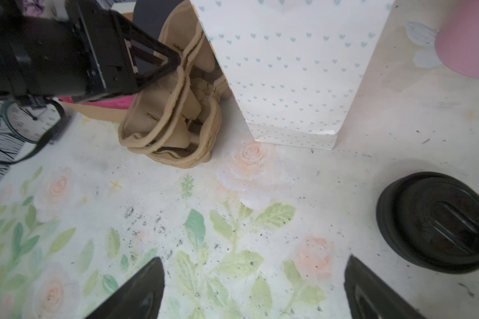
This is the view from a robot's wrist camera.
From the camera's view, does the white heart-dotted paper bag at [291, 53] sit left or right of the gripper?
right

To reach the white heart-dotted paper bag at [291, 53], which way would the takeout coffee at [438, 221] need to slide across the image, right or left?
left

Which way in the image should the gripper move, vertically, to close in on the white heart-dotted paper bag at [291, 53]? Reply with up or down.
up

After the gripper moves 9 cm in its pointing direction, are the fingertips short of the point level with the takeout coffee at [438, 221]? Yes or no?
no

